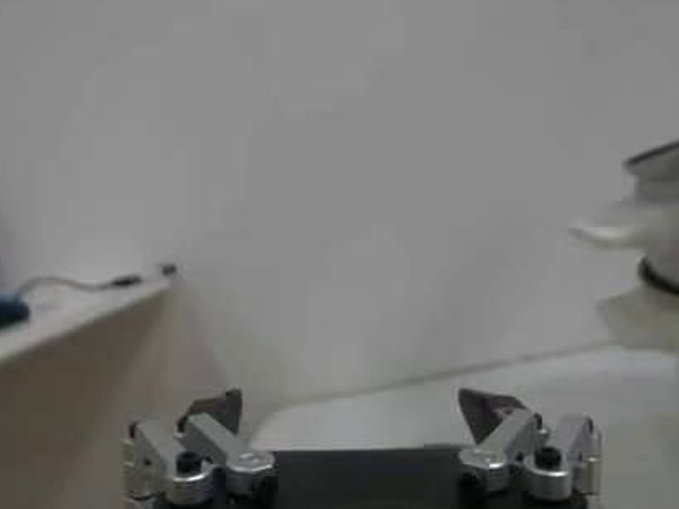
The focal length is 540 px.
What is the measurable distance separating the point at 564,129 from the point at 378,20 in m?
0.249

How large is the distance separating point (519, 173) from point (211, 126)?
0.386 metres

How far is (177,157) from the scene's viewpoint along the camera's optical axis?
2.333 feet

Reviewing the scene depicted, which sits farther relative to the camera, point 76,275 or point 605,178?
point 76,275

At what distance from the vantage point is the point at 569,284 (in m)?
0.641

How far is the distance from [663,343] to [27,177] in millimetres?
787

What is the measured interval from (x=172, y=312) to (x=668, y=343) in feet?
1.971

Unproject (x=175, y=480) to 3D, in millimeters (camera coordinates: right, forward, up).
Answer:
(-47, 149, -64)

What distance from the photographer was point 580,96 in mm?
617

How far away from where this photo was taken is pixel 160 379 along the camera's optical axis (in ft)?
2.459

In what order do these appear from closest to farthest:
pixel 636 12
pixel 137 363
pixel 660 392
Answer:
pixel 660 392 < pixel 636 12 < pixel 137 363

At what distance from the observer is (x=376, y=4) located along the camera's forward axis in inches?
25.32

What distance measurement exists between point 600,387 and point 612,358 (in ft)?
0.236

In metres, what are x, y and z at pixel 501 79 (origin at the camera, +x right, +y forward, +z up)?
(0.185, 0.630, 0.199)

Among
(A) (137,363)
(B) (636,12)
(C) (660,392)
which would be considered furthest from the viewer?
(A) (137,363)

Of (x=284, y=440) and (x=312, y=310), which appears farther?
(x=312, y=310)

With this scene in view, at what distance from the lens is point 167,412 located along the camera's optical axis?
0.752 metres

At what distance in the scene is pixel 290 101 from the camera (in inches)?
26.58

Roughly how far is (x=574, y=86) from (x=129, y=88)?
54.9 cm

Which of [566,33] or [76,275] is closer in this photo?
[566,33]

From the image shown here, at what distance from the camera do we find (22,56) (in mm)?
733

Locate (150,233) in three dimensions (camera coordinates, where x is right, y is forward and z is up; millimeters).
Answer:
(-258, 730, 29)

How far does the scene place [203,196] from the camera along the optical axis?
0.710 m
